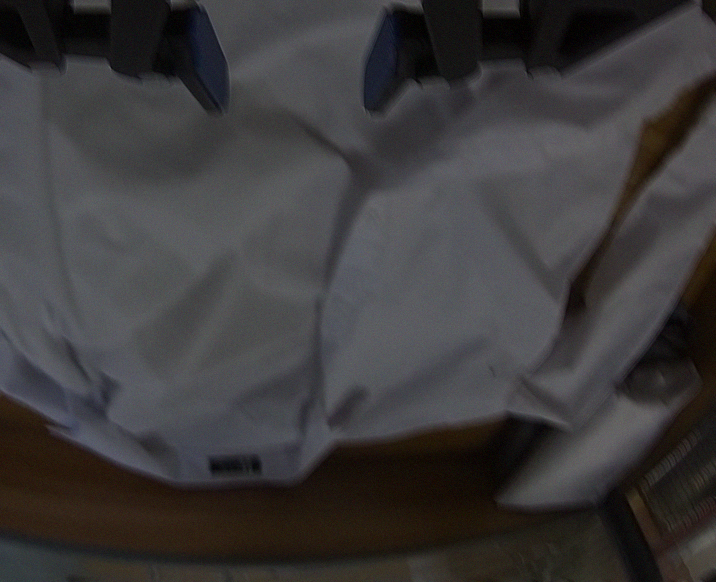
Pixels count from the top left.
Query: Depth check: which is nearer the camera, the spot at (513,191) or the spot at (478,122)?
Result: spot at (478,122)
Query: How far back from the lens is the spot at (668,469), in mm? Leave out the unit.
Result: 563
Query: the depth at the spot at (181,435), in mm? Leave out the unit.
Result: 478
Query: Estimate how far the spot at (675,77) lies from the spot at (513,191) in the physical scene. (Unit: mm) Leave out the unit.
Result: 167
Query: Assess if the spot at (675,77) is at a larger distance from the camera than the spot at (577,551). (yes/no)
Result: no
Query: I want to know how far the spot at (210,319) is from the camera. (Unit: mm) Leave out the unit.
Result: 352
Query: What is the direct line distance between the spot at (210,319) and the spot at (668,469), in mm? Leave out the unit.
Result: 616
